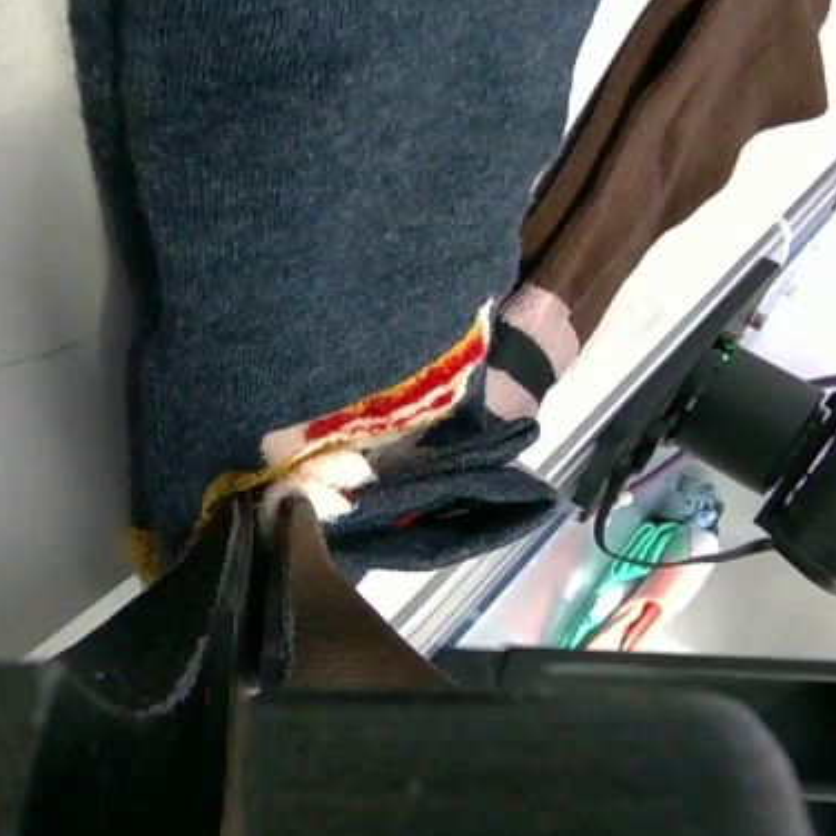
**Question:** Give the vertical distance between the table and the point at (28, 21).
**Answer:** 0.0 centimetres

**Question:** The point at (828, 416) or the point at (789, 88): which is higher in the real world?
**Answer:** the point at (828, 416)

